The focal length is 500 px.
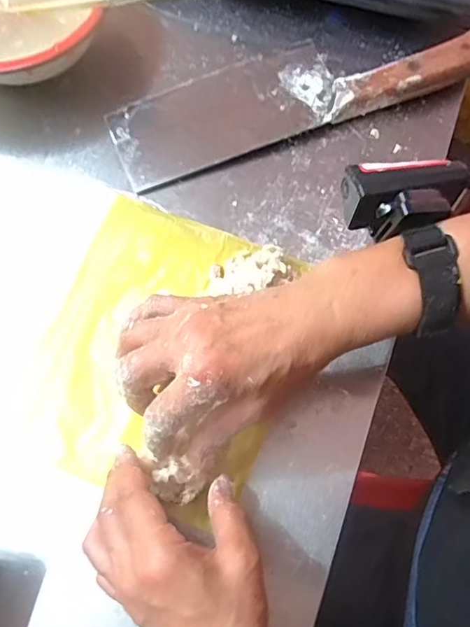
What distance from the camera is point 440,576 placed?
31.9cm

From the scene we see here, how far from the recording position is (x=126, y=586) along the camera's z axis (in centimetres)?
24.8

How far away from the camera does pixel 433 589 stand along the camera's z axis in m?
0.318

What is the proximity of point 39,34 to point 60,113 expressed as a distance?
0.178 ft

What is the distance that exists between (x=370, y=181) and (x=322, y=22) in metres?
0.245

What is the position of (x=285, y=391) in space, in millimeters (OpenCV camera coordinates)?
(29, 47, 279)

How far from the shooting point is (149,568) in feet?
0.789

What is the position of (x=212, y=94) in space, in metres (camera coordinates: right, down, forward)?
(-0.015, -0.168, 0.453)

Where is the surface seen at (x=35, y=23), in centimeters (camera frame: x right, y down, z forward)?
(-15.3, -21.6, 45.7)

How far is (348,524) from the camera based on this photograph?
1.500 feet

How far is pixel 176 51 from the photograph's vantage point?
47.9 centimetres

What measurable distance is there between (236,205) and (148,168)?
76mm

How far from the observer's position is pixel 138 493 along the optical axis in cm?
27.3

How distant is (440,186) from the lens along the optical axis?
304mm

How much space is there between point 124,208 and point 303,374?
0.209 metres

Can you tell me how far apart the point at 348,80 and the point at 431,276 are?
0.741 ft

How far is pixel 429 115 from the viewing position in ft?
1.472
